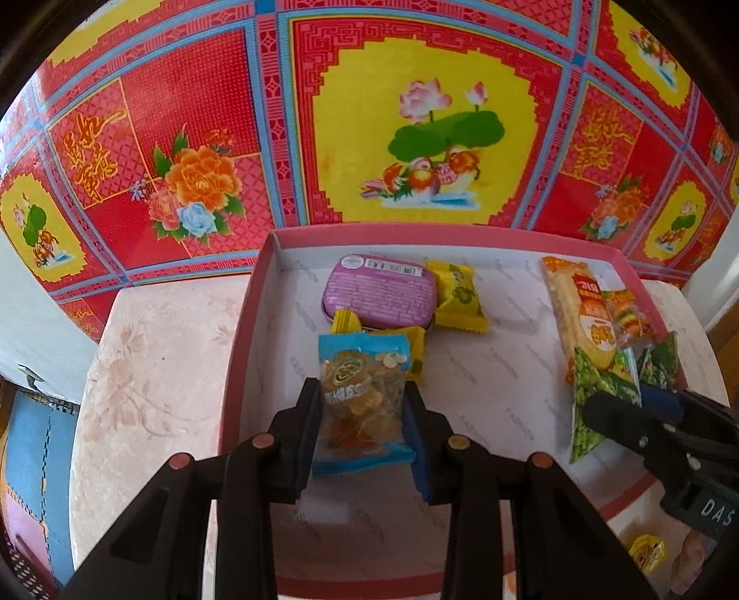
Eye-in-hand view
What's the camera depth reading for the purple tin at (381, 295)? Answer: 14.1 cm.
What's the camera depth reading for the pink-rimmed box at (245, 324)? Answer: 11.9 cm.
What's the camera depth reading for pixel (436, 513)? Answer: 9.6 cm.
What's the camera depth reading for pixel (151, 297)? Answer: 16.1 cm.
